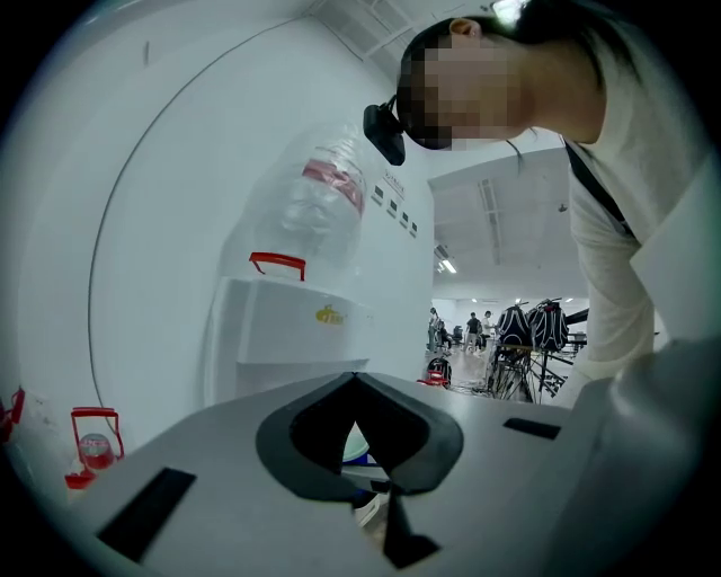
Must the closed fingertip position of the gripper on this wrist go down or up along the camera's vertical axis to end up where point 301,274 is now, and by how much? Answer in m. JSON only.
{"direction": "up", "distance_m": 0.080}

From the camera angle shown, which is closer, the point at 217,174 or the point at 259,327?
the point at 259,327

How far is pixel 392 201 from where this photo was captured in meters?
0.89

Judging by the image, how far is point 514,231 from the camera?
325.5 cm

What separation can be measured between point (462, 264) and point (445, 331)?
8.305ft

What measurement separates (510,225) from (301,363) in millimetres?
4949

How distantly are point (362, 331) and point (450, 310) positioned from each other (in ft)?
22.64

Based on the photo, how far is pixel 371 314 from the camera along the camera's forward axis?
36.8 centimetres

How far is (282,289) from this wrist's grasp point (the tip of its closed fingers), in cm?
16.0

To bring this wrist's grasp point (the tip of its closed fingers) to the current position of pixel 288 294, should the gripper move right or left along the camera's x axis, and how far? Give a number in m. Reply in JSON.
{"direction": "left", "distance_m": 0.104}

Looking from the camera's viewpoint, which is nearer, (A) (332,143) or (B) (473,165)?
(A) (332,143)

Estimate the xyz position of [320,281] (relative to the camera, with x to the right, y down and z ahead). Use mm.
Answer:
(-83, -14, 351)

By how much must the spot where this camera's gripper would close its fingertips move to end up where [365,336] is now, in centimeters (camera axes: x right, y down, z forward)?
(0.4, 4.7, 23.4)

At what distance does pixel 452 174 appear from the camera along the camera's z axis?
4.317 feet

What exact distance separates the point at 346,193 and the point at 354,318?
0.827 feet

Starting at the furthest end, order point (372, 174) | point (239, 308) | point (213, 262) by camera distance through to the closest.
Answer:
point (372, 174), point (213, 262), point (239, 308)

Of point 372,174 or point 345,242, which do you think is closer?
point 345,242

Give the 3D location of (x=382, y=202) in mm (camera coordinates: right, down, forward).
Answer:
(118, -448, 827)

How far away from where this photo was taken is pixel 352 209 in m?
0.34

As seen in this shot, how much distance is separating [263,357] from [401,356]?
97.6 centimetres

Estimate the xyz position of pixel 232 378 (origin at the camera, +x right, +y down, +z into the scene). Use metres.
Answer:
(-0.158, 0.112, 0.167)

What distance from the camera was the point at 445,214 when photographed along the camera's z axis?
3.53 meters

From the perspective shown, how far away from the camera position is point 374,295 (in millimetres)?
800

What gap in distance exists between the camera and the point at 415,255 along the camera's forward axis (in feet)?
3.60

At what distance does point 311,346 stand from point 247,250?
0.877 feet

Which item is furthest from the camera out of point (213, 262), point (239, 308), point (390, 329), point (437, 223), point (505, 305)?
point (505, 305)

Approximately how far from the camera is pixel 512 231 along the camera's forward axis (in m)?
3.29
